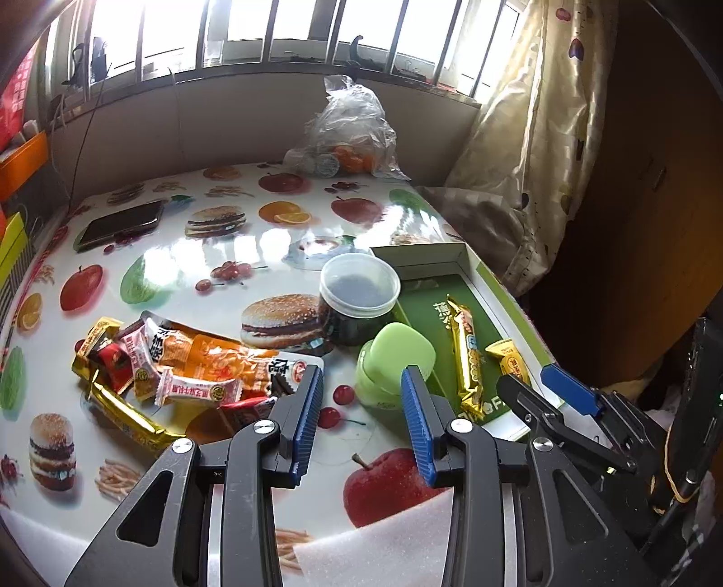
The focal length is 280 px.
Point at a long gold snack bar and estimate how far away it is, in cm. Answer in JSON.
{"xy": [465, 347], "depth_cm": 25.4}
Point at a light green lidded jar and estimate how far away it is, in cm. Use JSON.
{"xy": [395, 361], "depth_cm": 18.7}
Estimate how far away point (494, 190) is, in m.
0.65
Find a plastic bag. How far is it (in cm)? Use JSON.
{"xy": [348, 130], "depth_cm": 42.6}
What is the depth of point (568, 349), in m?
0.77
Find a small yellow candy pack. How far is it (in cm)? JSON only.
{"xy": [513, 361], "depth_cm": 25.5}
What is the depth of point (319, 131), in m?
0.43
